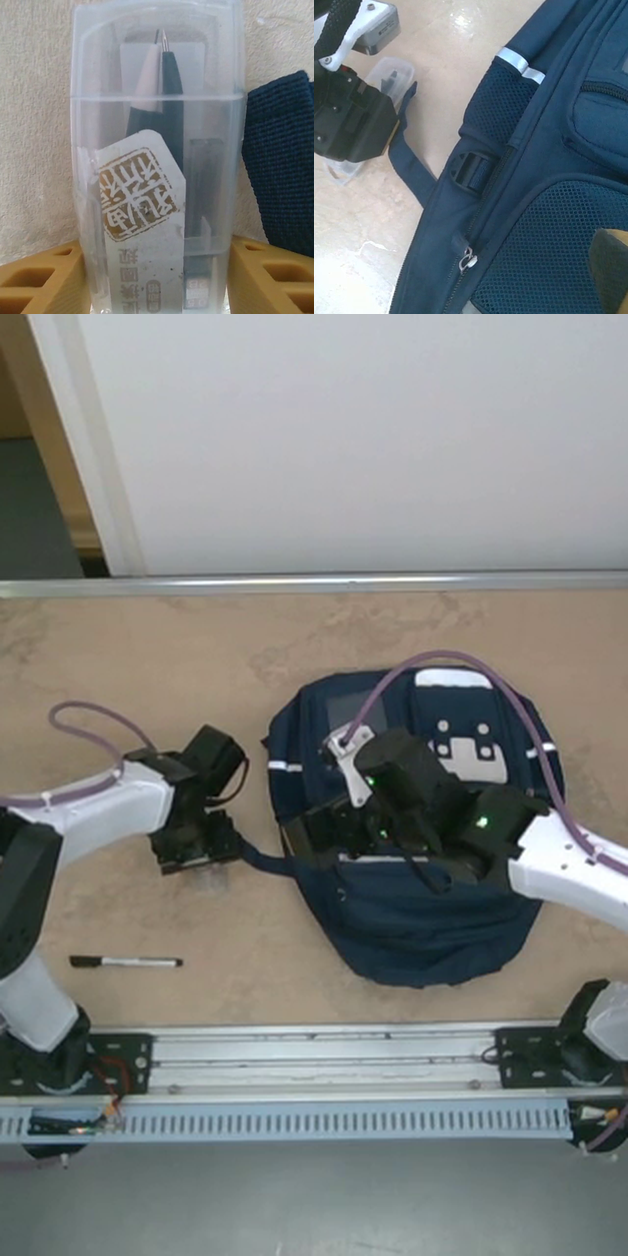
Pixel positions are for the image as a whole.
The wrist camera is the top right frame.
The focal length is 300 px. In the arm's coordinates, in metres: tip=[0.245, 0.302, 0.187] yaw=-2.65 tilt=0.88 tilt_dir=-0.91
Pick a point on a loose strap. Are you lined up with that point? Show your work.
Loose strap: at (413, 167)
Where the gripper would land if it went straight down: (470, 250)
Gap right in the image ≈ -0.061 m
Gap up in the image ≈ 0.075 m
Image right, in the arm's axes = (cos(yaw), sin(yaw)) = (cos(-2.65), sin(-2.65)) = (-0.882, -0.472)
Image up, in the arm's axes = (-sin(yaw), cos(yaw)) = (0.472, -0.882)
Move = gap right · image right + gap up · image up = -0.061 · (-0.882, -0.472) + 0.075 · (0.472, -0.882) = (0.089, -0.037) m
New position = tip + move = (0.245, 0.302) + (0.089, -0.037) = (0.334, 0.265) m
Length of the move = √(0.089² + (-0.037)²) = 0.096 m
Lined up (within 0.02 m)? 0.096 ≥ 0.02, so no
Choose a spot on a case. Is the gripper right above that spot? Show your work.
Case: at (391, 76)
Where the gripper would land if it went straight down: (470, 250)
Gap right in the image ≈ -0.088 m
Gap up in the image ≈ 0.175 m
Image right, in the arm's axes = (cos(yaw), sin(yaw)) = (cos(-2.65), sin(-2.65)) = (-0.882, -0.472)
Image up, in the arm's axes = (-sin(yaw), cos(yaw)) = (0.472, -0.882)
Move = gap right · image right + gap up · image up = -0.088 · (-0.882, -0.472) + 0.175 · (0.472, -0.882) = (0.160, -0.113) m
New position = tip + move = (0.245, 0.302) + (0.160, -0.113) = (0.405, 0.189) m
Length of the move = √(0.160² + (-0.113)²) = 0.196 m
Lined up (within 0.02 m)? 0.196 ≥ 0.02, so no
